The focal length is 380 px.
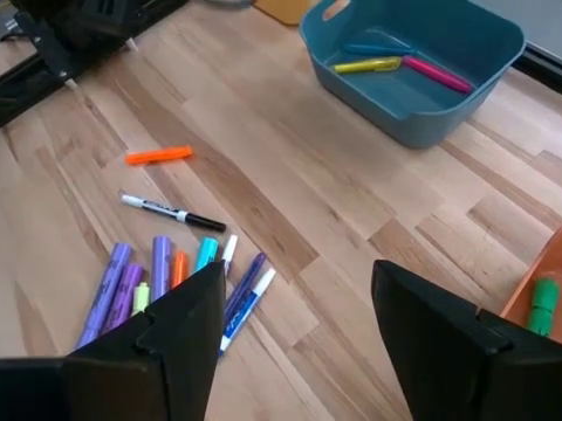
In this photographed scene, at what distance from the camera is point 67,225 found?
447 millimetres

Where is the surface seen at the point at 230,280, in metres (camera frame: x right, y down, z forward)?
(-0.053, 0.072, 0.389)

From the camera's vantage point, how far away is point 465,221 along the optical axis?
38.0 cm

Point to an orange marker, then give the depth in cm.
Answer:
(158,154), 46.2 cm

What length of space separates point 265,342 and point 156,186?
22.6cm

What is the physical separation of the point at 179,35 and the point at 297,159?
0.973 feet

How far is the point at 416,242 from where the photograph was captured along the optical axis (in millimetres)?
378

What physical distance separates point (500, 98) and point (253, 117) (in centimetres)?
28.6

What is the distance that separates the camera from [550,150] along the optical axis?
39.9 centimetres

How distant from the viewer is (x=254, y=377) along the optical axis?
345 millimetres

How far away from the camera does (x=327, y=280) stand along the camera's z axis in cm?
37.5

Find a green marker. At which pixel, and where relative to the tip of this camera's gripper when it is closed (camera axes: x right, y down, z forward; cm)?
(543, 301), offset (21.3, 5.7, 21.3)

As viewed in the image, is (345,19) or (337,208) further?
(345,19)

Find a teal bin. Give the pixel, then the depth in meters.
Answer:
(418, 64), 0.459 meters

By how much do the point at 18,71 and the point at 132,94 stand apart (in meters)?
0.198

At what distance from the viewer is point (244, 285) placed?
376mm

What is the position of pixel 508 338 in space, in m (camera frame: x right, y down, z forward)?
(0.038, 0.021, 0.064)

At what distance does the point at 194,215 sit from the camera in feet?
1.368

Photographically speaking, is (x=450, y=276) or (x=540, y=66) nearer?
(x=450, y=276)

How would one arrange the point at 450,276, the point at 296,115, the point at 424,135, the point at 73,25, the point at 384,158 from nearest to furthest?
the point at 450,276
the point at 424,135
the point at 384,158
the point at 296,115
the point at 73,25
